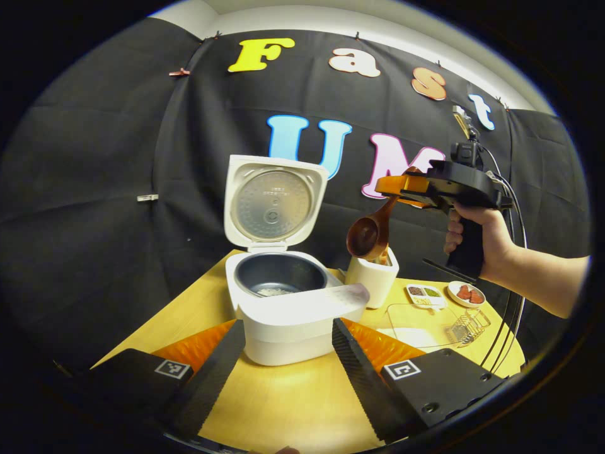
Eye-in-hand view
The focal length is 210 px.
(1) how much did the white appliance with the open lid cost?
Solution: can't tell from the photo
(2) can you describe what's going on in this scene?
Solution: a white rice cooker sits on a light wooden table with its lid open, and a hand on the right is using a hand-held gripper to hold a brown ladle or scoop near it. a white container, some small dishes and a wire rack are also on the table. behind it all is a black cloth backdrop with big colorful letters on it.
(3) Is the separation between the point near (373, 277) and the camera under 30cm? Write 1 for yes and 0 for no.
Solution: 0
